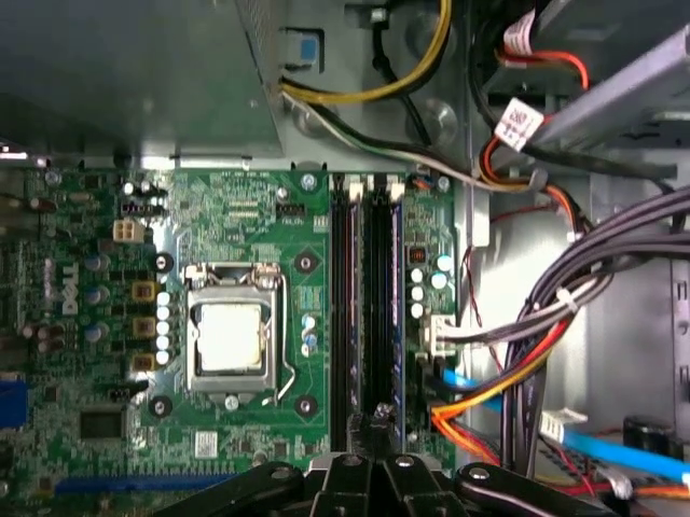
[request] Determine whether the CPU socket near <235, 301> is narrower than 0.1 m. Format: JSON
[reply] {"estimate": true}
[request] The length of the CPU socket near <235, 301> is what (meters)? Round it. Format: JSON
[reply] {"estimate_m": 0.07}
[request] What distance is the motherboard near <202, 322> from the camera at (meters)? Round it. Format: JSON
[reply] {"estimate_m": 0.22}
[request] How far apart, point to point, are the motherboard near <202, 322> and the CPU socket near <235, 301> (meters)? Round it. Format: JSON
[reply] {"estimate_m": 0.02}
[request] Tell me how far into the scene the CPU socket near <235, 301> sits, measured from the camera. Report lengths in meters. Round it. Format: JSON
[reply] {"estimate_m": 0.22}
